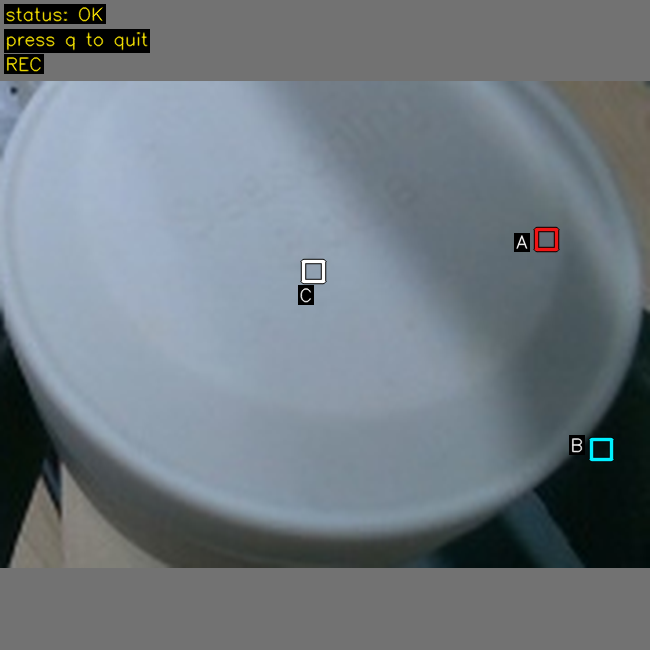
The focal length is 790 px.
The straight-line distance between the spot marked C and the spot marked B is 37 millimeters.
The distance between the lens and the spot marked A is 75 millimeters.
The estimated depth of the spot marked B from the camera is 86 millimeters.
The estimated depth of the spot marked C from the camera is 69 millimeters.
